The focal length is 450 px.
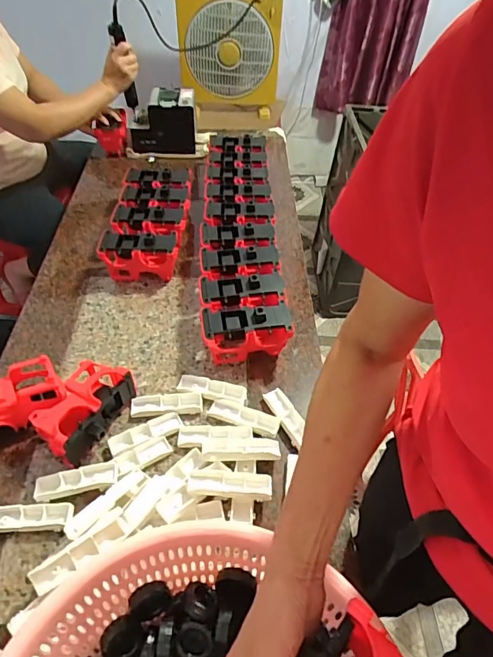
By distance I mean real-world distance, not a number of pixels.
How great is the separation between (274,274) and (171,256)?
22.0 centimetres

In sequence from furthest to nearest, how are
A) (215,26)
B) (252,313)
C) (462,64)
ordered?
(215,26)
(252,313)
(462,64)

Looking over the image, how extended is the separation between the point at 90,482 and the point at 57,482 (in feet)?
0.149

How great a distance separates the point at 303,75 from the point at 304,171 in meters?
0.458

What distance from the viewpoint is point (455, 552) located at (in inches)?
14.15

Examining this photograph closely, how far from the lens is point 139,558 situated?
1.571 ft

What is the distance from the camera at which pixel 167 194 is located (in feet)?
3.321

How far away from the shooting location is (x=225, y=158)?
1137 millimetres

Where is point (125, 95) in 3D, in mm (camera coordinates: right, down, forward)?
(-323, -624, 1200)

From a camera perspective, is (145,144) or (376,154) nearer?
(376,154)

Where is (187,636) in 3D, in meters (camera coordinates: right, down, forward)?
(-0.064, 0.336, 0.488)

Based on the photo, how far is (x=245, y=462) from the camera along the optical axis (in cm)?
66.5

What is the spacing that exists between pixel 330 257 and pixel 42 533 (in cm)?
140.2

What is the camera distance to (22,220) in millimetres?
1281

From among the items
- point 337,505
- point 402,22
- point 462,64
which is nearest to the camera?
point 462,64

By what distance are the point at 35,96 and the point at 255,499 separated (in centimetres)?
125.0

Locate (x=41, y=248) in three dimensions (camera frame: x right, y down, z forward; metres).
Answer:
(-0.624, -0.243, 1.365)

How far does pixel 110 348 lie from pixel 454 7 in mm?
2354

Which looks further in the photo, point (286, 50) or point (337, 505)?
point (286, 50)

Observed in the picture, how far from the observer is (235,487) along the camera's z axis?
0.621 metres

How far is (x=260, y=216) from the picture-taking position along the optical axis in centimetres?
97.3

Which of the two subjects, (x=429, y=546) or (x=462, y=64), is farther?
(x=429, y=546)

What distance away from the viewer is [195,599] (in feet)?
1.644
